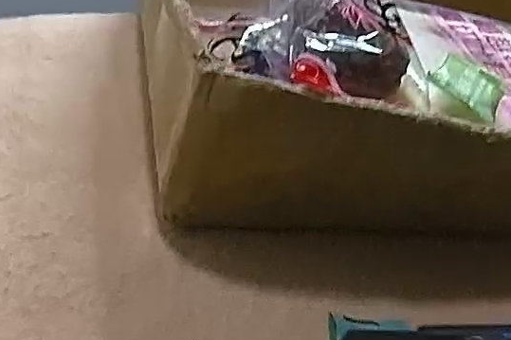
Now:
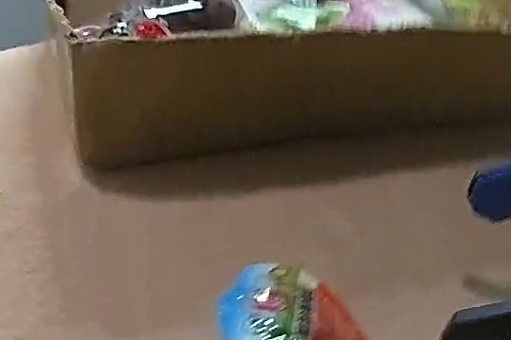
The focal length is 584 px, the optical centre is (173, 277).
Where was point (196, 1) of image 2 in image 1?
[368, 41]
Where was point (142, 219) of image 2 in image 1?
[231, 314]
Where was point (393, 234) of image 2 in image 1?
out of view
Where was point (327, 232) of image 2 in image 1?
out of view
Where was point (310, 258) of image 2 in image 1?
out of view
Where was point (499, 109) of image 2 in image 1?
out of view
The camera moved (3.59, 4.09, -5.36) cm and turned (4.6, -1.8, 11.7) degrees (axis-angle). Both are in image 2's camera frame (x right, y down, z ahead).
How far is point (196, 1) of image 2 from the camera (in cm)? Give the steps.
Same point in image 1: (368, 41)
Lens distortion: too large to triangulate
Depth ≈ 19.8 cm
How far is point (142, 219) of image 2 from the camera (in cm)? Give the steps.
Same point in image 1: (231, 314)
Lens distortion: small
With the camera's turn undone = (231, 314) rotated by (-4.6, 1.8, -11.7) degrees = (261, 347)
Disparity in y = 347 - 219 = 128 px
Pixels from centre = 347 - 277 = 70 px
Depth = (focal length · move down - pixels from centre · move ahead) / disparity = (584 · 4.09 - 70 · (-5.36)) / 128 = (2388.56 - (-375.2)) / 128 = 2763.76 / 128 = 21.6 cm
